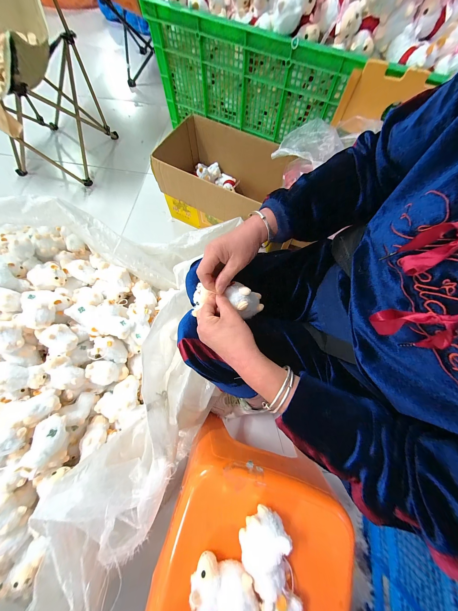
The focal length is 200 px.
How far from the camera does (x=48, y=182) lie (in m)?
1.055

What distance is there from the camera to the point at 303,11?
0.485 metres

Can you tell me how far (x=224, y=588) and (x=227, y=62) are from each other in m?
1.252

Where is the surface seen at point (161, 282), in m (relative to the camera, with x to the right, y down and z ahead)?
(-0.244, -0.082, 0.713)

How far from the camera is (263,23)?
530 millimetres

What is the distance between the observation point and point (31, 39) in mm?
763

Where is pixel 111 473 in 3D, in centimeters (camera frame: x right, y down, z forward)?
(-24.1, 34.4, 40.7)

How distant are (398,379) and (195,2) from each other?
101.6 cm

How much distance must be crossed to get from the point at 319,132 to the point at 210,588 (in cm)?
95.8

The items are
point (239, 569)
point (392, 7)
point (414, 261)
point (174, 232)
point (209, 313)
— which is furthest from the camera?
point (174, 232)

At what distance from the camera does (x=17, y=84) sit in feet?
2.195

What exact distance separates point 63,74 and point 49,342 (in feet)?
3.980

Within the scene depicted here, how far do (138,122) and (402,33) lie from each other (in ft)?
4.110

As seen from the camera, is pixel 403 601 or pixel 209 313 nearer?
pixel 209 313

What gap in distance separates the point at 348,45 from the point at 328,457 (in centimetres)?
90.2

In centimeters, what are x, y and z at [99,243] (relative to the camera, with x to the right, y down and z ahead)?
(-39.9, -19.1, 61.1)

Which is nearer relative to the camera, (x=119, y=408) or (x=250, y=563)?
(x=250, y=563)

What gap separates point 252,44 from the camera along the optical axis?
1.845 ft

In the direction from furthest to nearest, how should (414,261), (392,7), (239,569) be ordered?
1. (392,7)
2. (239,569)
3. (414,261)

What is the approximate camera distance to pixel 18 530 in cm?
46.9

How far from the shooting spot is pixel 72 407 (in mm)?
584

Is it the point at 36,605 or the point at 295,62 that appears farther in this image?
the point at 295,62

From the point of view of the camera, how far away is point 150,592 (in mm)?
364
